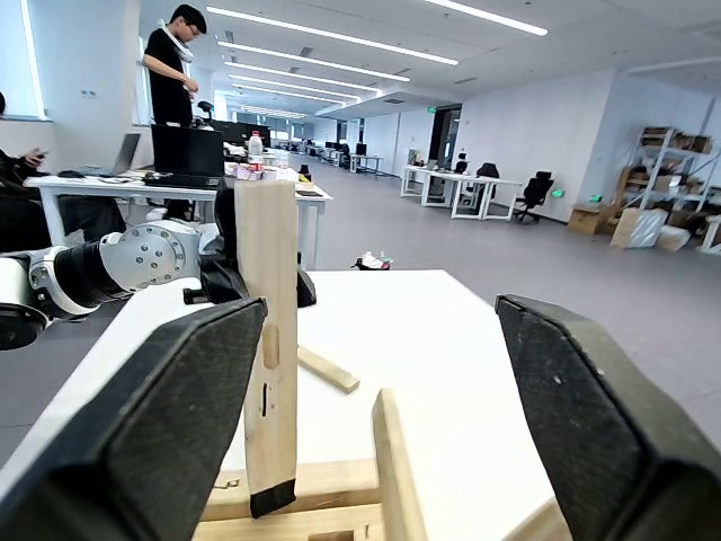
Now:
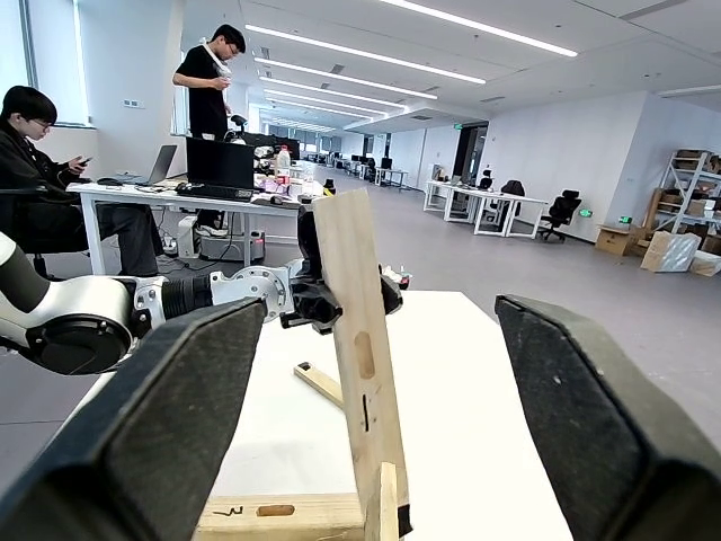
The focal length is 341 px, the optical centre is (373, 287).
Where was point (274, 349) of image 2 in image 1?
hidden
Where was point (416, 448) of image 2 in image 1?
[407, 415]
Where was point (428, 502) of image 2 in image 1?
[422, 464]
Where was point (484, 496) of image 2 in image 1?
[476, 455]
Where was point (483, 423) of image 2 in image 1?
[471, 389]
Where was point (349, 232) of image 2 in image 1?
moved
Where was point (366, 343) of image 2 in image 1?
moved
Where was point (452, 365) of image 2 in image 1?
[438, 338]
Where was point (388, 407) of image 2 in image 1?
moved
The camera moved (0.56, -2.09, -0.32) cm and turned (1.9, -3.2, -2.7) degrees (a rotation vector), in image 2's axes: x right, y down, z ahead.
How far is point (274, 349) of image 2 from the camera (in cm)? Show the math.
Same point in image 1: hidden, so can't triangulate
Estimated depth ~ 59.1 cm
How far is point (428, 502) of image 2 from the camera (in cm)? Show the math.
Same point in image 1: (422, 464)
Lens distortion: small
With the camera's turn undone = (422, 464) rotated by (-1.9, 3.2, 2.7) degrees = (434, 483)
Parallax in y = 483 - 502 = -19 px
Pixels from centre = 483 - 287 = 196 px
Depth = (focal length * move down - pixels from centre * move ahead) / parallax = (341 * (-2.09) - 196 * (-0.32)) / (-19) = (-712.69 - (-62.72)) / (-19) = -649.97 / (-19) = 34.2 cm
